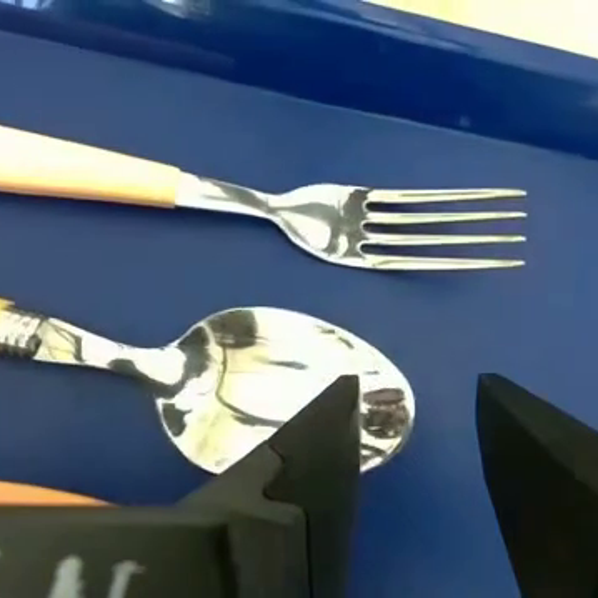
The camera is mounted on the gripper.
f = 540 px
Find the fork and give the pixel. (247, 200)
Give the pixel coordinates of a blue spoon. I can't see the blue spoon here.
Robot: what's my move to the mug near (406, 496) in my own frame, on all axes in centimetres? I can't see the mug here.
